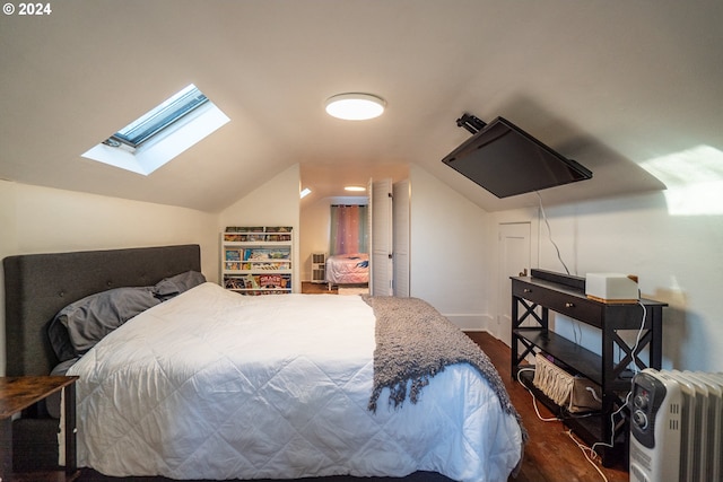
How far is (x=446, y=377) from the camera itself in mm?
1420

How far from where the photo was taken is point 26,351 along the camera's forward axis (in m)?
1.38

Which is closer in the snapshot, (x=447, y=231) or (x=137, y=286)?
(x=137, y=286)

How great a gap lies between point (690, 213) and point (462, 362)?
1.42m

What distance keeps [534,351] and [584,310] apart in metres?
1.13

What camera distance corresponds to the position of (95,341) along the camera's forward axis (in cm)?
156

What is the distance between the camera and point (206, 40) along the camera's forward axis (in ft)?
4.49

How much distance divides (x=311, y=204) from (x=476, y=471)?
6693 mm

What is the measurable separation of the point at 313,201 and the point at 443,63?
5.90 metres

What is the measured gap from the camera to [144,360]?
4.75 feet

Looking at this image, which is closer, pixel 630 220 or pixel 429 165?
pixel 630 220

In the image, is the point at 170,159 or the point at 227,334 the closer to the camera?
the point at 227,334

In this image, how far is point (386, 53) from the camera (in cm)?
152

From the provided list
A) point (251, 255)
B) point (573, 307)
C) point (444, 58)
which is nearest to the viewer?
point (444, 58)

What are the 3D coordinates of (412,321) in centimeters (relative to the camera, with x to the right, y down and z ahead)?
(35, 54, 204)

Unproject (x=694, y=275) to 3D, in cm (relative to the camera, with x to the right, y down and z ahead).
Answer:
(171, 18, 156)

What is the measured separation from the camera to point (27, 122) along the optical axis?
1.25m

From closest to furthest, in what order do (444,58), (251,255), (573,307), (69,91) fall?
(69,91)
(444,58)
(573,307)
(251,255)

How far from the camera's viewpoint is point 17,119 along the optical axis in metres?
1.22

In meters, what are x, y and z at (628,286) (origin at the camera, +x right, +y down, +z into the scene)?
(1.47, 0.25, 1.67)

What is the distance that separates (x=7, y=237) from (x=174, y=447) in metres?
1.23

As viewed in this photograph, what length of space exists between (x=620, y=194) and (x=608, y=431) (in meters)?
1.43

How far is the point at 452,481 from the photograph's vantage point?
1.36m
